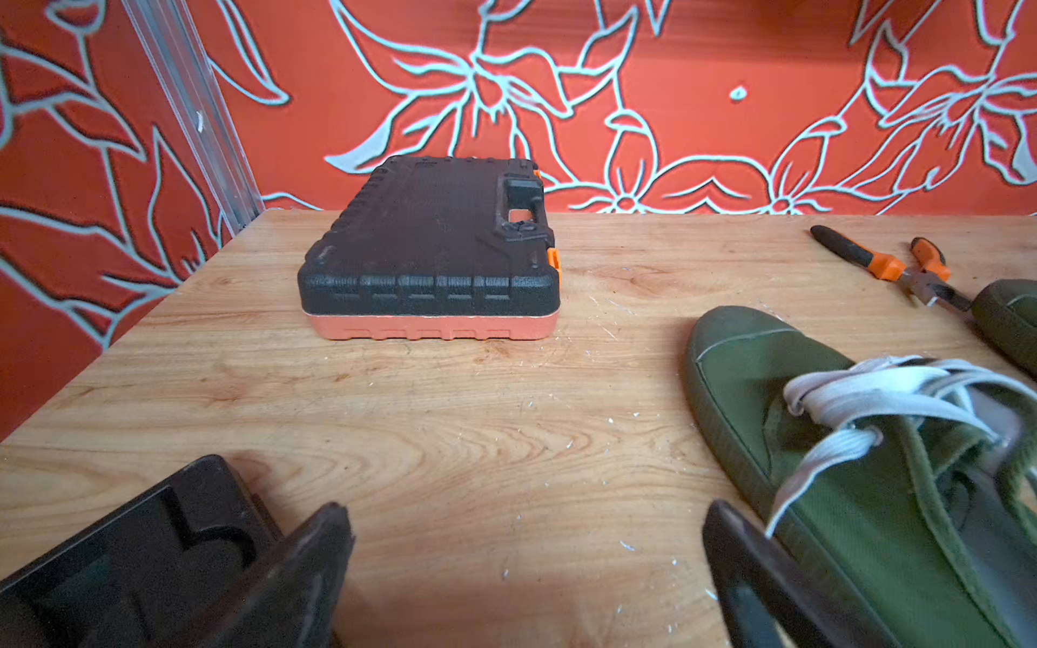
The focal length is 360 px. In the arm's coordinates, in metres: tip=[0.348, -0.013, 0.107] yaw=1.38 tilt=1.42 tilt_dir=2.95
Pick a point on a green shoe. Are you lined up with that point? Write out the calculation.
Green shoe: pixel (909, 530)
Going straight down, the gripper lands at: (520, 641)
Error right in the picture ≈ 0.152 m
Error up in the picture ≈ 0.021 m
Picture right, in the arm's axes = (cos(yaw), sin(yaw)) = (cos(1.38), sin(1.38)) = (0.190, 0.982)
Picture up, in the arm's axes = (-sin(yaw), cos(yaw)) = (-0.982, 0.190)
Move = error right × picture right + error up × picture up = 0.152 × (0.190, 0.982) + 0.021 × (-0.982, 0.190) = (0.008, 0.153) m
Goal = tip + move = (0.348, -0.013) + (0.008, 0.153) = (0.356, 0.140) m
Length of the move = √(0.008² + 0.153²) = 0.153 m
Lined up (within 0.02 m)? 0.153 ≥ 0.02, so no
